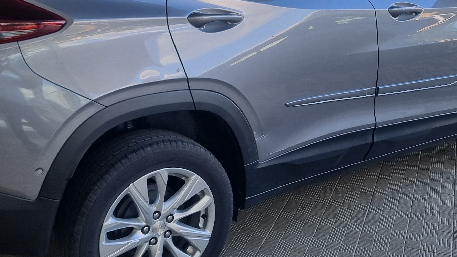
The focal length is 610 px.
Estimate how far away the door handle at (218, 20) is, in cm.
215.9
